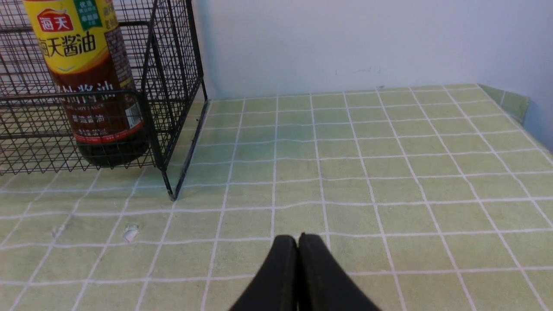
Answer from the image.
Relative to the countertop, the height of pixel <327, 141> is 0 inches.
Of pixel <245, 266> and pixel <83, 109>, pixel <245, 266> is lower.
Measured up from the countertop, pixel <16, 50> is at 3 inches.
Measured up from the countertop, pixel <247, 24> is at 4 inches.
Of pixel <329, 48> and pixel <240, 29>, pixel <240, 29> is higher.
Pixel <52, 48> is 6 inches above the countertop.
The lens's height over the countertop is 10 inches.
